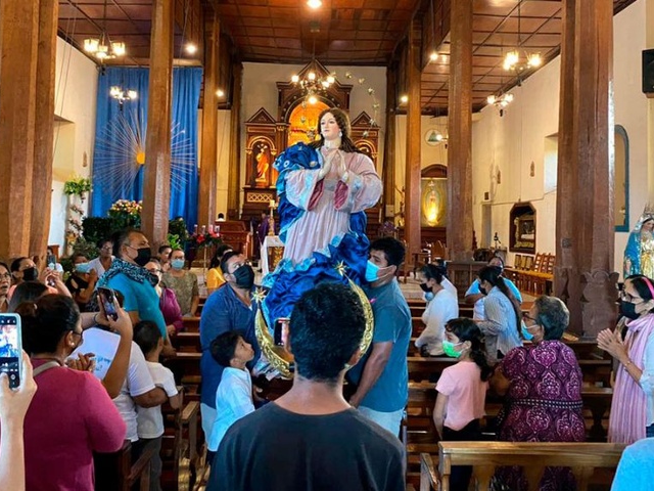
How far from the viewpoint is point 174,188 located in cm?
1505

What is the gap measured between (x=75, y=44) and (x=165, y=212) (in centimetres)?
823

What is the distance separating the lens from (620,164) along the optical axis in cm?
1074

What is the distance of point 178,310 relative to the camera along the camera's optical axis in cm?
472

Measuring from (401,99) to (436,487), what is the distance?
14623 mm

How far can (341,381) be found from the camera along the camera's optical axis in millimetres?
1224

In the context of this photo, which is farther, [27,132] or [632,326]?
[27,132]

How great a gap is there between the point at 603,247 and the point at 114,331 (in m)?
4.92

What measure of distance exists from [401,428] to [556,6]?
36.9 feet

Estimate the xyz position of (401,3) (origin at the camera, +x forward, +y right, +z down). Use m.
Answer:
(13.52, 1.78, -5.81)

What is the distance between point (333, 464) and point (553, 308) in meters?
1.87

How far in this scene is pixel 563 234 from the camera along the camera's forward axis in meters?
6.34

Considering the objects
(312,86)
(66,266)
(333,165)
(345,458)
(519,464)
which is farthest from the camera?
(312,86)

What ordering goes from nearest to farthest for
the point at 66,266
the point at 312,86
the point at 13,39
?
the point at 13,39 → the point at 66,266 → the point at 312,86

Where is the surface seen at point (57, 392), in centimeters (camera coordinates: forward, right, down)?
(165, -79, 43)

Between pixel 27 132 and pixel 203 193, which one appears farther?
pixel 203 193

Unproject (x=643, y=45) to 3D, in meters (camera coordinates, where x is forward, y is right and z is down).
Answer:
(9.87, 5.56, -3.51)

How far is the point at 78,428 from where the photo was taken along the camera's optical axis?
5.44 feet

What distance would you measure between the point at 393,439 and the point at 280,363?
4.67ft

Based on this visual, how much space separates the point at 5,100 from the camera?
5.10 meters

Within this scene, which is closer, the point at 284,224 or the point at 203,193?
the point at 284,224

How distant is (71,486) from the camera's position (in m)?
1.67

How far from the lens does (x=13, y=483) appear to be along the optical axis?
1.25 metres
